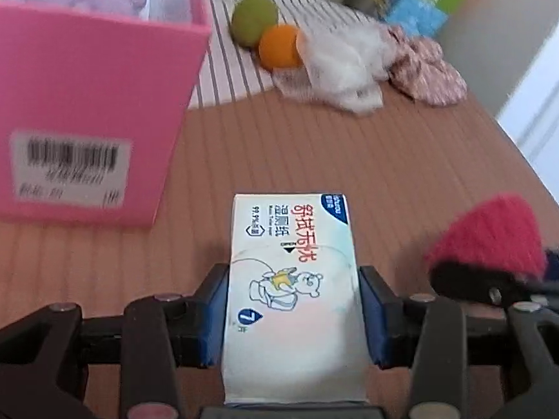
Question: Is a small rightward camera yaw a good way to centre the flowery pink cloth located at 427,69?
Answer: yes

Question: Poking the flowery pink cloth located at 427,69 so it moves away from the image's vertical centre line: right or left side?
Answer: left

